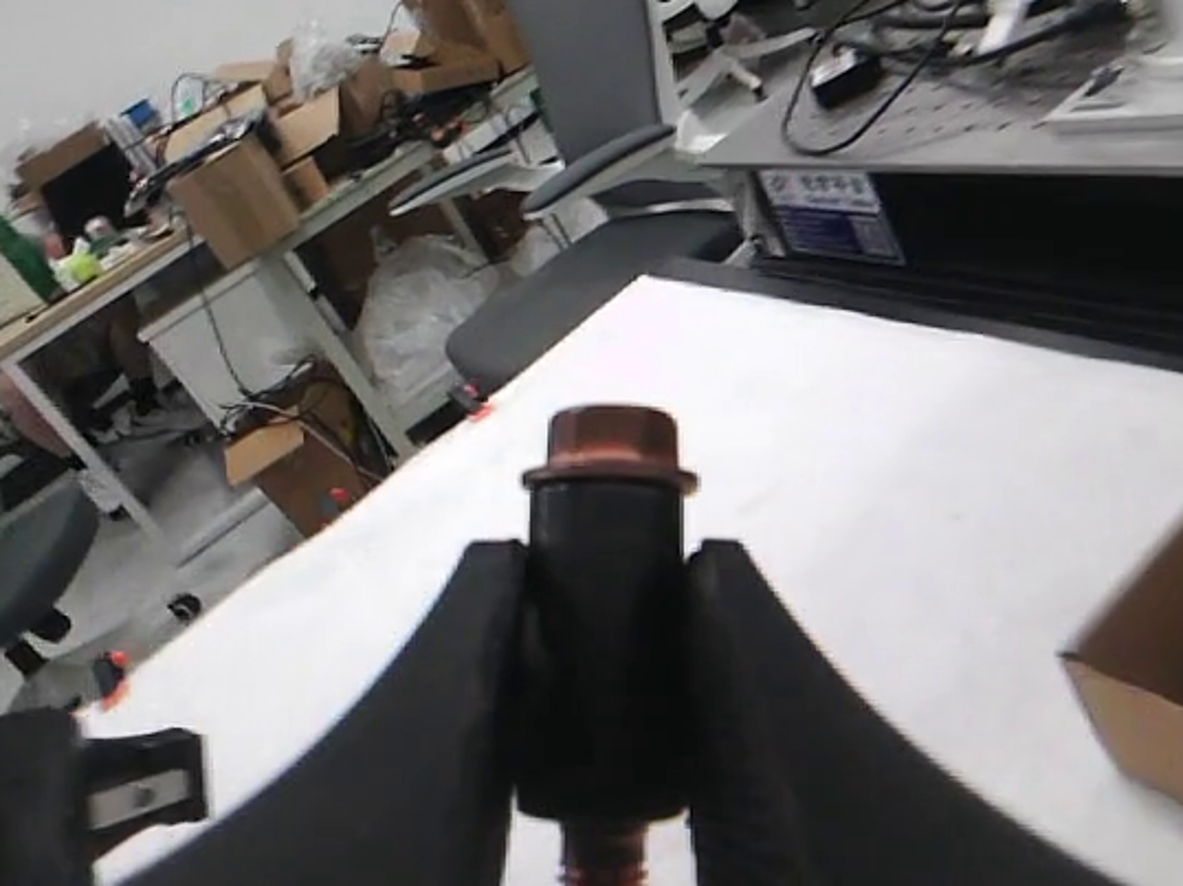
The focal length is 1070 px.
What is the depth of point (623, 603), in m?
0.106
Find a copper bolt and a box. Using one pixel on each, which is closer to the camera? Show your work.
Copper bolt: pixel (592, 440), depth ≈ 11.3 cm
Box: pixel (236, 198), depth ≈ 187.8 cm
Compare the depths: 11.3 < 187.8
Closer to the camera: copper bolt
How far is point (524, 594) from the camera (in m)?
0.111
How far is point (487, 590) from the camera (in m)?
0.112
